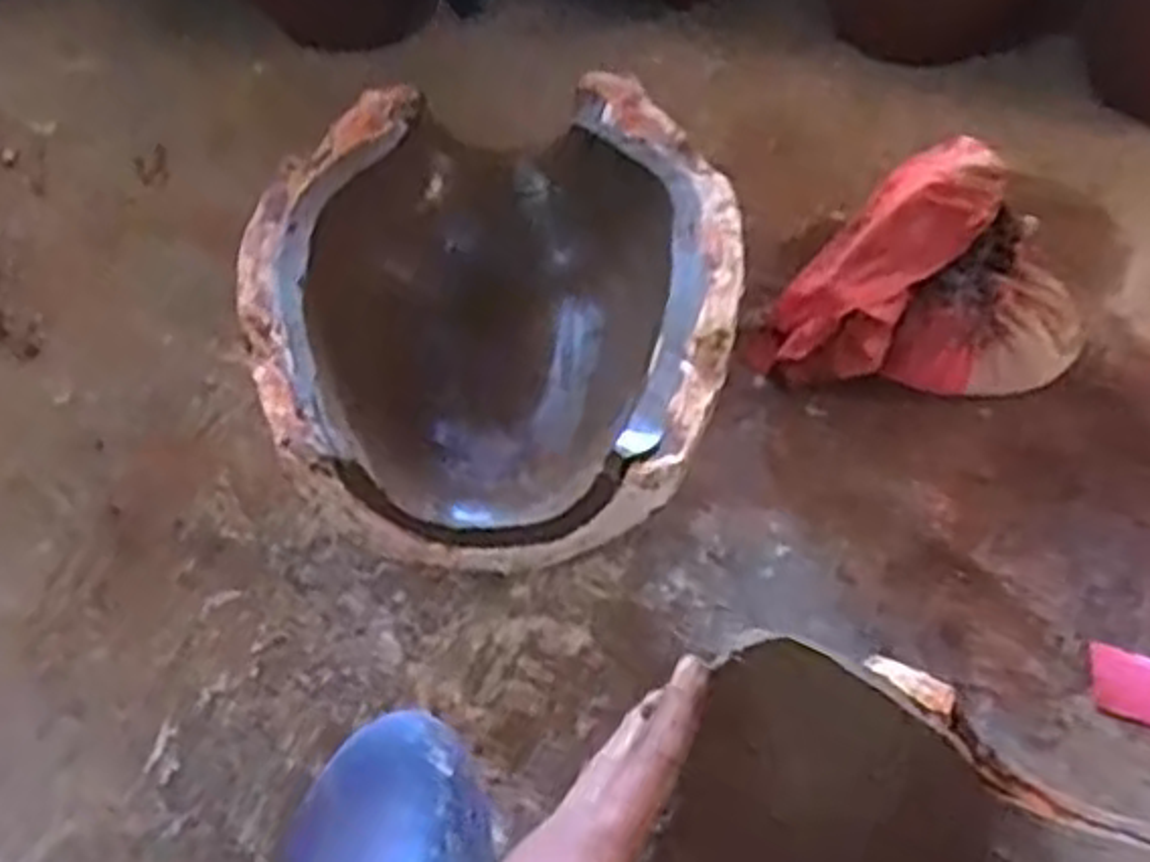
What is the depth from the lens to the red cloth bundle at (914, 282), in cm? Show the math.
Edge pixels: (744, 345), (1084, 342)
Real size across the line of sight ≈ 23.4 cm
Apparent size = √((1084 - 744)² + (345 - 342)²) = 340 px
Focal length ≈ 1150 px
Distance from the camera = focal length × real size / apparent size = 1150 × 23.4 / 340 = 79.1 cm
